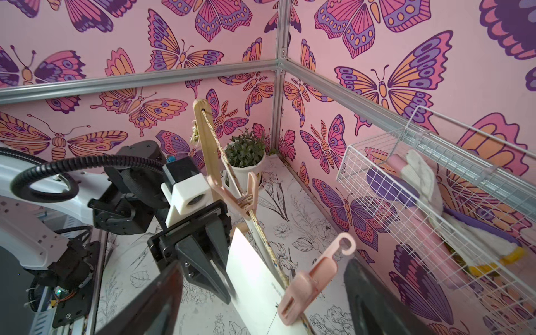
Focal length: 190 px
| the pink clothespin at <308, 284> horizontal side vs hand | Right. |
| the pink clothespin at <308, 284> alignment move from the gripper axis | Right 3 cm and down 2 cm. |
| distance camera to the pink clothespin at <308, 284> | 11 cm. |
